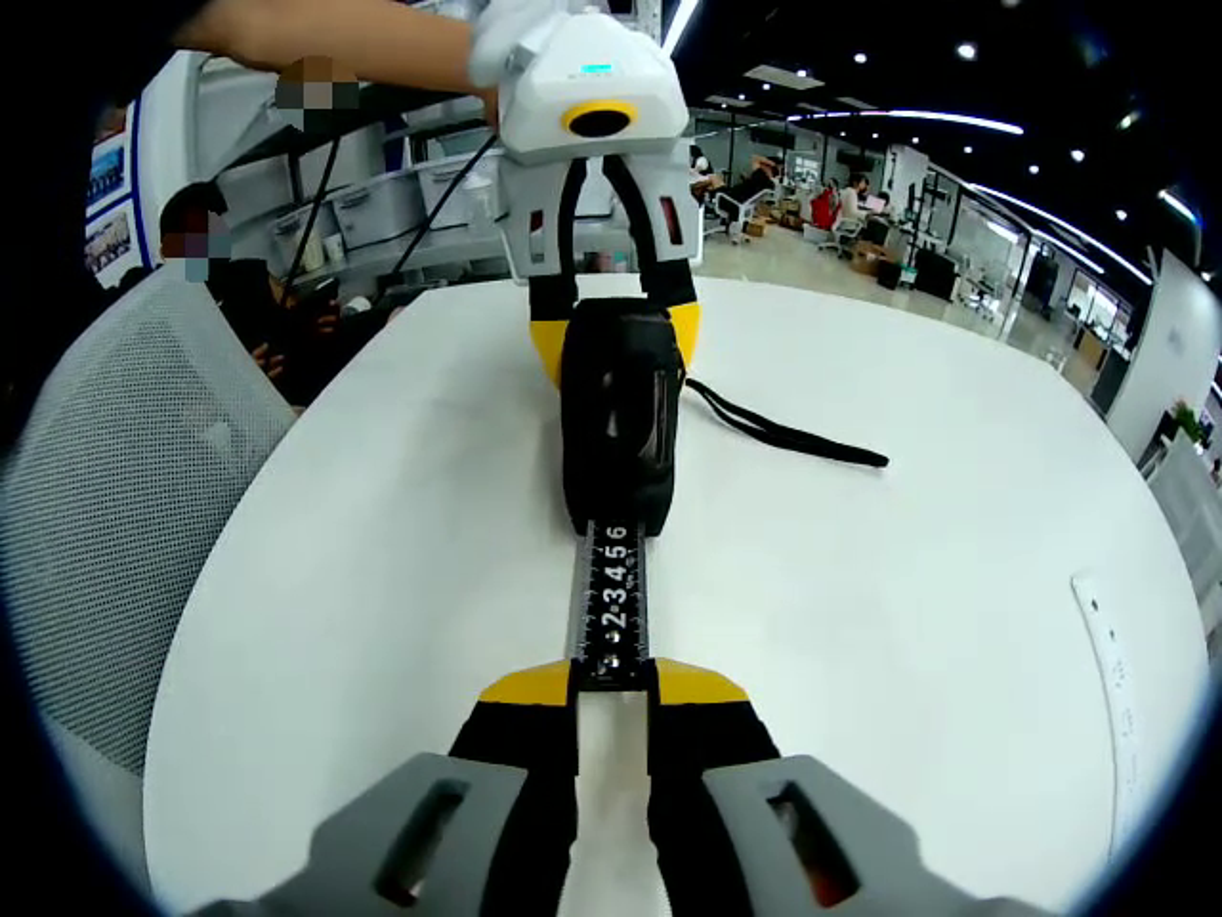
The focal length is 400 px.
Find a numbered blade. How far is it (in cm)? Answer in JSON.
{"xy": [613, 631], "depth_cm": 12.5}
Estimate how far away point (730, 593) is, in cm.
15.7
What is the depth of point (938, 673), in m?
0.119
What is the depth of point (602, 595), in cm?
13.7
